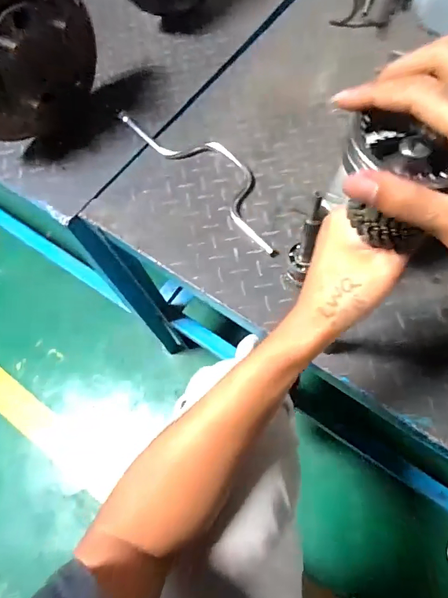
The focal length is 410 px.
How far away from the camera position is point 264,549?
403 mm

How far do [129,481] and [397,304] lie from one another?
1.261 feet

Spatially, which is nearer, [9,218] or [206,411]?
[206,411]

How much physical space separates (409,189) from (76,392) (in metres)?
1.24

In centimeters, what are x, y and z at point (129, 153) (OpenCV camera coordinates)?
(-15.6, -24.1, 68.7)

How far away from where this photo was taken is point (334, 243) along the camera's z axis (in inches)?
11.82

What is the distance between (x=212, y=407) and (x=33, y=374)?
113.4 cm

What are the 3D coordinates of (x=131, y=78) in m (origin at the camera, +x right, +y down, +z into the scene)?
(-0.172, -0.413, 0.769)

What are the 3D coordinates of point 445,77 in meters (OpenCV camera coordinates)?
(0.114, -0.114, 0.200)

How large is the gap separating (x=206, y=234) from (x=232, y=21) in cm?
50.8

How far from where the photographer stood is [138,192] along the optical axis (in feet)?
2.15

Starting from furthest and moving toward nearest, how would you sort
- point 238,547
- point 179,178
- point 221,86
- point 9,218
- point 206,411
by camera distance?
point 9,218
point 221,86
point 179,178
point 238,547
point 206,411

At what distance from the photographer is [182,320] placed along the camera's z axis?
1035 millimetres

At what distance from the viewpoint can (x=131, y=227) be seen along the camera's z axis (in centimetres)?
61.9

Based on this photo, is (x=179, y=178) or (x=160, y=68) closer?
(x=179, y=178)

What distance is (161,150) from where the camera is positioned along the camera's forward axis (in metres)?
0.68

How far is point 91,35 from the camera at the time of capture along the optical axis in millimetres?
655

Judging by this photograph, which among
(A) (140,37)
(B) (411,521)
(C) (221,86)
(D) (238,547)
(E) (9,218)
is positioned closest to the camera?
(D) (238,547)

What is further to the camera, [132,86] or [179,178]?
[132,86]

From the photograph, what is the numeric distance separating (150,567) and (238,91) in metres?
0.69

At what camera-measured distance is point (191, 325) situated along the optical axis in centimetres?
103.5

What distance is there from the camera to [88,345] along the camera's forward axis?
1.28 metres

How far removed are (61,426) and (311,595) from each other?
841mm
